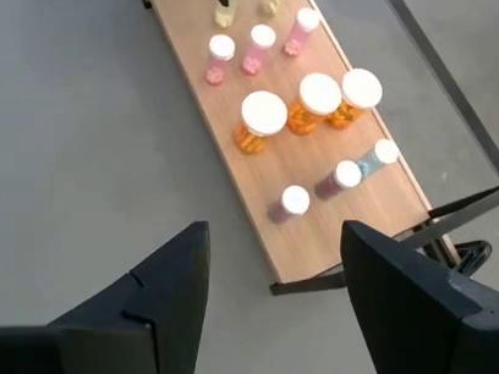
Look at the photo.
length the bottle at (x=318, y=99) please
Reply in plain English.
Approximately 71 mm.

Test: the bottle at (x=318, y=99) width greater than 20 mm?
yes

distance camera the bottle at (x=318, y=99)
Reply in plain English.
Somewhere near 392 mm.

